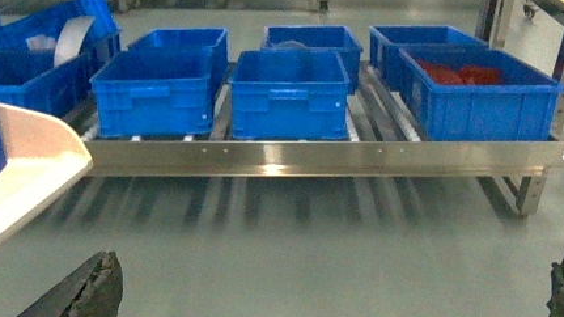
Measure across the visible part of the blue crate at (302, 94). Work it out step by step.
Actual span ≈ 30.9 cm
Endpoints: (232, 94), (347, 94)
Apparent span = 347 - 232 = 115 px
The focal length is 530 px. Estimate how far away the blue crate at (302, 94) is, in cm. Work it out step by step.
Depth = focal length * actual span / apparent span = 530 * 30.9 / 115 = 142.4 cm
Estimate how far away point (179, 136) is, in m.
1.511
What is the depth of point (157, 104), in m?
1.454
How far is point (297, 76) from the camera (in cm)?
174.5
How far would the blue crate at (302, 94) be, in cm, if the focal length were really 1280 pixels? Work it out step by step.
Depth = focal length * actual span / apparent span = 1280 * 30.9 / 115 = 343.9 cm
